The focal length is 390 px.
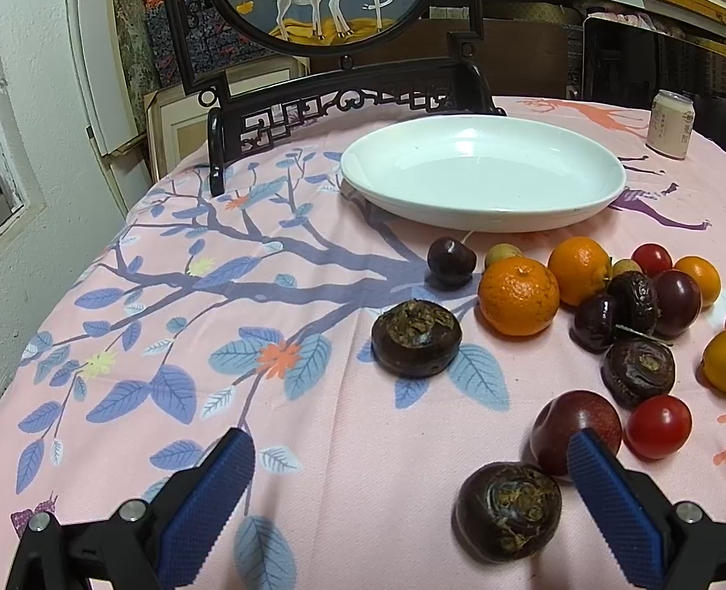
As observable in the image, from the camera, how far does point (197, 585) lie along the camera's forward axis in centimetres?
11.7

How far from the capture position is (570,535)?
11.3cm

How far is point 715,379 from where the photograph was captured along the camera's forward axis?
5.43 inches

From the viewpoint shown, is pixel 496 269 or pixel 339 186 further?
pixel 339 186

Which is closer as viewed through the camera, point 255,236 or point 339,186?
point 255,236

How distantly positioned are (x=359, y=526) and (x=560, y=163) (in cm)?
37.4

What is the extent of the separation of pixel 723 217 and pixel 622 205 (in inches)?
5.22

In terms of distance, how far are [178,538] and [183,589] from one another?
0.098 metres

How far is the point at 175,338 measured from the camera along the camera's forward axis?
0.777 feet

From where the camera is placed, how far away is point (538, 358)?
0.183 m

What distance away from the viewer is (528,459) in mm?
144

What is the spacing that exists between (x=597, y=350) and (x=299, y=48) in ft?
1.472

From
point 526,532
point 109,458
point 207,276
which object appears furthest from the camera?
point 207,276

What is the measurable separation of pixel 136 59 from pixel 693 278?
5.542 feet

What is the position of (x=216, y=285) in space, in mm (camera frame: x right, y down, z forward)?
(-109, -8, 273)

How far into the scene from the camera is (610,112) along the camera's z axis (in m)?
0.524

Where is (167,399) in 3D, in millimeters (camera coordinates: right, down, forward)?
(-115, 58, 198)

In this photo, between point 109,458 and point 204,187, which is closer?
point 109,458

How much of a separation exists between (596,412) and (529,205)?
20.8 centimetres

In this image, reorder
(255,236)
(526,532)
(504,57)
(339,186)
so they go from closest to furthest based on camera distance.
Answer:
(526,532) < (255,236) < (339,186) < (504,57)

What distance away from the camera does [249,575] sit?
0.121m

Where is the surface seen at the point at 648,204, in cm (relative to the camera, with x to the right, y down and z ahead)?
(26.7, -9.2, 28.6)

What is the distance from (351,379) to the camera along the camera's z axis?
19.2cm
